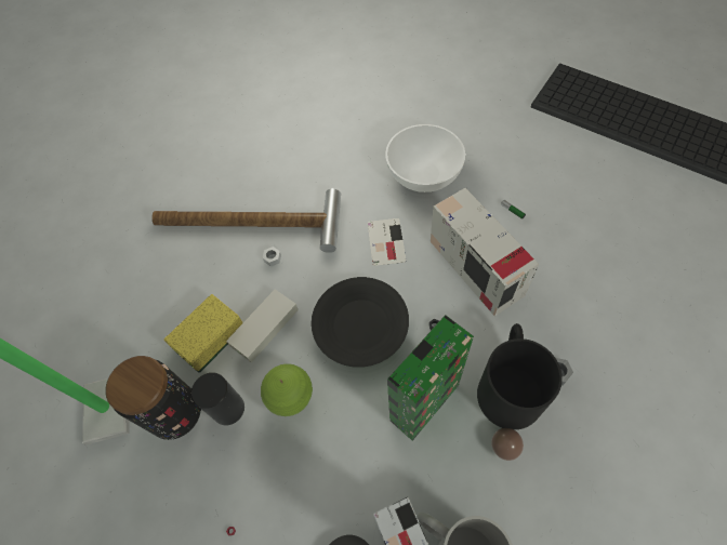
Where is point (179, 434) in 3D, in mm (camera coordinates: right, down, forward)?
(-245, 215, 724)

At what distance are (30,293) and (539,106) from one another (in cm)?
93.1

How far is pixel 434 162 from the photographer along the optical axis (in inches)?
37.16

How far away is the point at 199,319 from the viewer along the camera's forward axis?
30.80 inches

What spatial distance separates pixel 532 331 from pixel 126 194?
0.73 m

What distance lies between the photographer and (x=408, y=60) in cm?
108.6

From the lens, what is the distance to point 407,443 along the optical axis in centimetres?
71.8

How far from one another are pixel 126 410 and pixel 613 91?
0.96 m

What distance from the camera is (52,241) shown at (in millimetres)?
914

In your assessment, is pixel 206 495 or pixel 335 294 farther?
pixel 335 294

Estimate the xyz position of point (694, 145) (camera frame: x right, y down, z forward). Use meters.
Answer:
(0.575, -0.221, 0.914)

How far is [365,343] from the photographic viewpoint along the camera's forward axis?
78.6cm

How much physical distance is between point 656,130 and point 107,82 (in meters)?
1.07

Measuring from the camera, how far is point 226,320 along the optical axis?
77.9 cm

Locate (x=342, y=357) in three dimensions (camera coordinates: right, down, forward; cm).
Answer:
(-3.0, 12.0, 76.6)

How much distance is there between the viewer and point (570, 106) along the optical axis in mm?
979

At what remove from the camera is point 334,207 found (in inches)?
34.81

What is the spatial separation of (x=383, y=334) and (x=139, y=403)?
0.34 m

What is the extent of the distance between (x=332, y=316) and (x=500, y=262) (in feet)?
0.85
